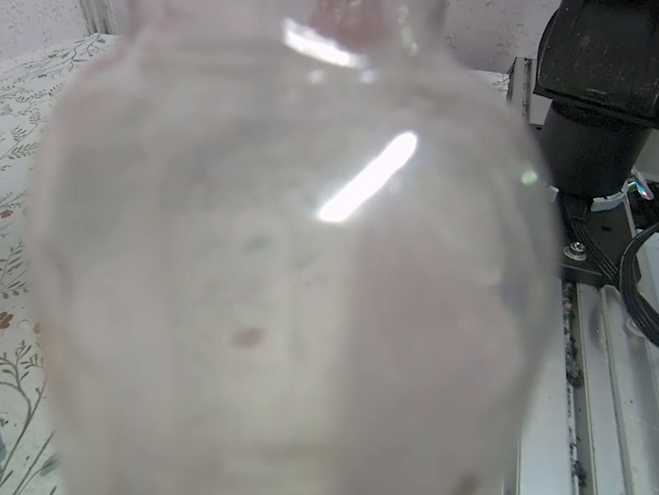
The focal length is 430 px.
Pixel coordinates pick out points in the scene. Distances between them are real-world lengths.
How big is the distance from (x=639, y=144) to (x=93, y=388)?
0.36m

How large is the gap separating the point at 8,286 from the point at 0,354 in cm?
6.0

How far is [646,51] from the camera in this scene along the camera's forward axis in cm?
26.5

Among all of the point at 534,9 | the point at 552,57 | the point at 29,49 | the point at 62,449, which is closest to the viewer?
the point at 62,449

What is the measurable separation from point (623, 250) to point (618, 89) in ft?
0.30

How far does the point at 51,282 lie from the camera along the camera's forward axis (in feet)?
0.81

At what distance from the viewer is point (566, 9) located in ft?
0.93

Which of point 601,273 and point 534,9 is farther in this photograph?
point 534,9

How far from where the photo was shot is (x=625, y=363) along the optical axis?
10.38 inches

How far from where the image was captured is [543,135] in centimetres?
33.7

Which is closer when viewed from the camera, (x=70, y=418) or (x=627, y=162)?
(x=70, y=418)

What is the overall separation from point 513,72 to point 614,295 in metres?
0.34

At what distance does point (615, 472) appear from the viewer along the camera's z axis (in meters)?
0.22

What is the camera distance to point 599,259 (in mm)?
298

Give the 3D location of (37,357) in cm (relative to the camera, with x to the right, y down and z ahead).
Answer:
(-17.7, 6.3, 23.9)

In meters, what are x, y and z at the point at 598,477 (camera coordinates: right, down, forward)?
(0.117, 0.096, 0.218)

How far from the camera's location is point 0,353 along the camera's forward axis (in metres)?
0.24

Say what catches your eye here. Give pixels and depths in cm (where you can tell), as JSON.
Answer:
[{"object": "metal rail", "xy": [643, 450], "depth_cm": 22.8}, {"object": "black arm joint", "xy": [609, 72], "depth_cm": 27.8}, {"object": "blurred clear bottle", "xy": [290, 264]}]
